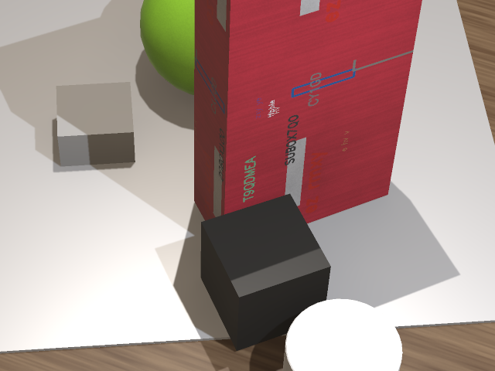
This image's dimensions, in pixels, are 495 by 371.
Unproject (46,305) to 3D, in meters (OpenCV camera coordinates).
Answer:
(-0.091, 0.054, 0.635)

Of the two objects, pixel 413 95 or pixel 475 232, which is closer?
pixel 475 232

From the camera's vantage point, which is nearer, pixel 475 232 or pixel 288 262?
pixel 288 262

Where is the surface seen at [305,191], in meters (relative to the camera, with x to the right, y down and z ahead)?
(0.026, 0.003, 0.645)

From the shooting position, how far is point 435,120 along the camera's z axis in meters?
0.711

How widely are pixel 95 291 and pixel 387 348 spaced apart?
0.139 metres

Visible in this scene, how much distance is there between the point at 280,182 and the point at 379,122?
0.052 metres

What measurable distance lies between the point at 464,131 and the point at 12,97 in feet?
0.750

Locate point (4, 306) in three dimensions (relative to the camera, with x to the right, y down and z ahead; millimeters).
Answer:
(-110, 55, 634)

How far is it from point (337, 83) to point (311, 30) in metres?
0.040

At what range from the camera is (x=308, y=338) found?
1.942ft

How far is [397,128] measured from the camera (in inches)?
25.20

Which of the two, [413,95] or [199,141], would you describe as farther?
[413,95]

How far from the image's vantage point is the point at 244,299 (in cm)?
59.2

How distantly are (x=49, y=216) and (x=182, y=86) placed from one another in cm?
9.1

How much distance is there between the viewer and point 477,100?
2.364 feet

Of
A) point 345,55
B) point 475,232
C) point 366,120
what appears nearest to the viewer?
point 345,55

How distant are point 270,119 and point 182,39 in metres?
0.095

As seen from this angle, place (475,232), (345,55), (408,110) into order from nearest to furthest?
1. (345,55)
2. (475,232)
3. (408,110)

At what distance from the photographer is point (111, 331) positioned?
0.627 m

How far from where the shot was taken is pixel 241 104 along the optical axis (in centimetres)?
57.7

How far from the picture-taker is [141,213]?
2.193 feet

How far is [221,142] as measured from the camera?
59.8cm
